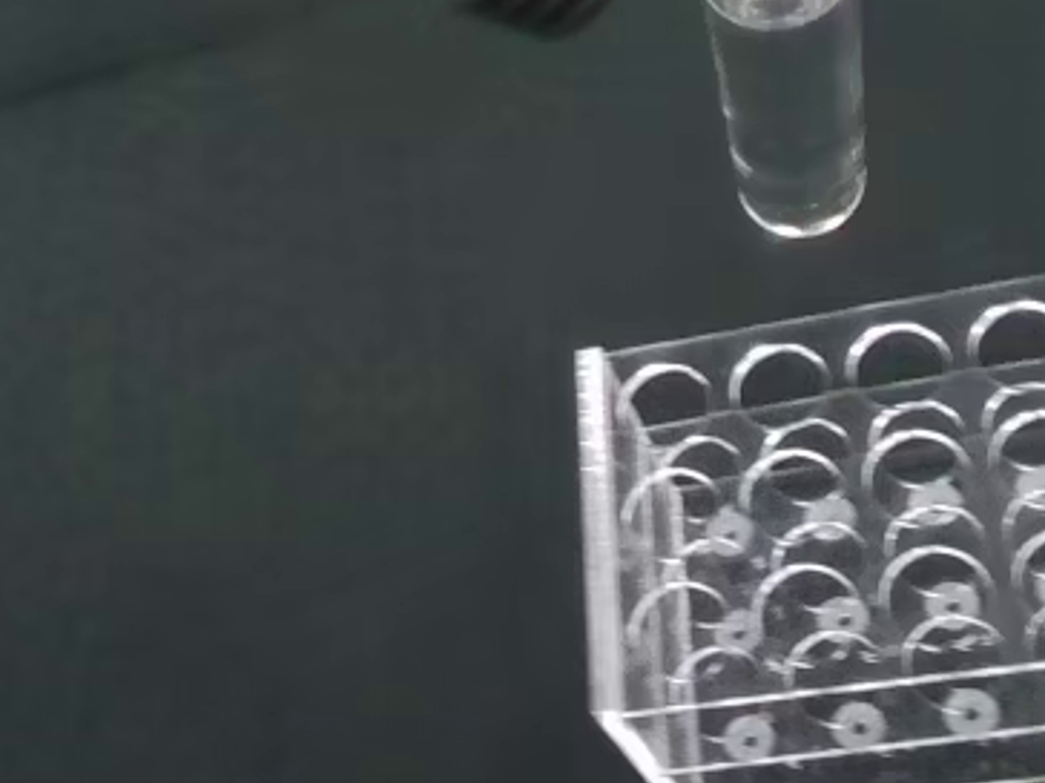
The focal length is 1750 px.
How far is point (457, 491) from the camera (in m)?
0.447
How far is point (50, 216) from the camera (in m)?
0.543
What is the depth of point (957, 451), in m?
0.406
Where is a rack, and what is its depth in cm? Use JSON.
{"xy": [1014, 540], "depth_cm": 39.2}
